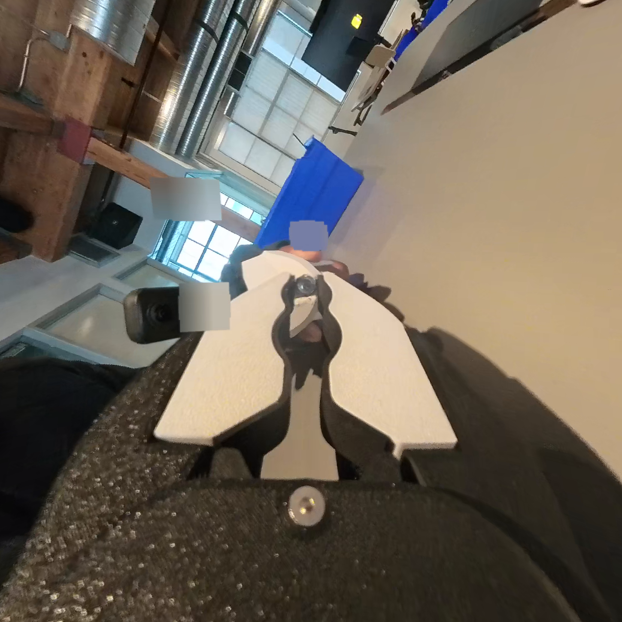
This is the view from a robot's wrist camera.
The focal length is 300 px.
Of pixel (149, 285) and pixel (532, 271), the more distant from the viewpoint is pixel (149, 285).
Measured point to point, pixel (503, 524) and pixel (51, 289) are 3.5 m apart.
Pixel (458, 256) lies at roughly 0.2 m from the camera.
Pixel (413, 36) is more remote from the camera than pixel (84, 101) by 0.6 m.
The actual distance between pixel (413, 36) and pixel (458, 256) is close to 4.1 m.
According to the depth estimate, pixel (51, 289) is 2.6 m from the camera.
